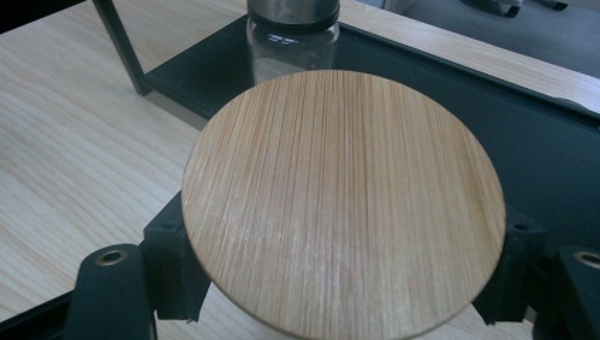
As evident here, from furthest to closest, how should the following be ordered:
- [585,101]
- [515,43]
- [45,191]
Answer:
[515,43]
[585,101]
[45,191]

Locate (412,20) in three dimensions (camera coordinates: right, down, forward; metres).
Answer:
(0.138, -0.183, 0.375)

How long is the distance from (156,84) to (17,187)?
123 mm

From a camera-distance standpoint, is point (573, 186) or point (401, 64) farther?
point (401, 64)

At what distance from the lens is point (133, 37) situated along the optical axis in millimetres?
331

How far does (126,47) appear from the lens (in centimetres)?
23.8

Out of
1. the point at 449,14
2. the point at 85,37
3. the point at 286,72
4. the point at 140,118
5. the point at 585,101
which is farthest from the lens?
the point at 449,14

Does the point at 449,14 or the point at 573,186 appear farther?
the point at 449,14

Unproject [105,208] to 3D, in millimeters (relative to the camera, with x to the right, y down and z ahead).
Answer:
(-131, 26, 207)

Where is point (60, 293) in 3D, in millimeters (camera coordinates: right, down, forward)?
(-136, 70, 174)

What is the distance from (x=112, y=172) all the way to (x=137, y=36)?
0.615ft

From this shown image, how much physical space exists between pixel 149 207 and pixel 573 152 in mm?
321

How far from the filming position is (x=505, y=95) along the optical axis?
0.910 feet

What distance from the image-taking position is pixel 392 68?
0.296m

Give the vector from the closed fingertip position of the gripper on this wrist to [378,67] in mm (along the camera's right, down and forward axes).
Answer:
(67, -105, 184)

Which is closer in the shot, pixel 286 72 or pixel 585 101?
pixel 286 72

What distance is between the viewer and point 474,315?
17.6 centimetres

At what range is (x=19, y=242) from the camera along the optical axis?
19.1cm

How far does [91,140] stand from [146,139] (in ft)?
0.141

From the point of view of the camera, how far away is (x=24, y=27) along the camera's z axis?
13.07 inches

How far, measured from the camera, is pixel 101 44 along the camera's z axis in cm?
32.1

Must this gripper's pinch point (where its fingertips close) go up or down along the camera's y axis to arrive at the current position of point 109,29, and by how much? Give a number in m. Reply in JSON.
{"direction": "up", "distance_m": 0.110}

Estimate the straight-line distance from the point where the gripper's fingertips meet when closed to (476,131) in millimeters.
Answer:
196

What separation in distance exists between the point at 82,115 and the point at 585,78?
48.9 cm

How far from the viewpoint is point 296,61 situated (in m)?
0.182

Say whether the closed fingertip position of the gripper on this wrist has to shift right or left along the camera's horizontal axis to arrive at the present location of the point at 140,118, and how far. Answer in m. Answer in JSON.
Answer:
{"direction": "left", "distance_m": 0.143}

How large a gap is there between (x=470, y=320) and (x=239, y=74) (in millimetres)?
252
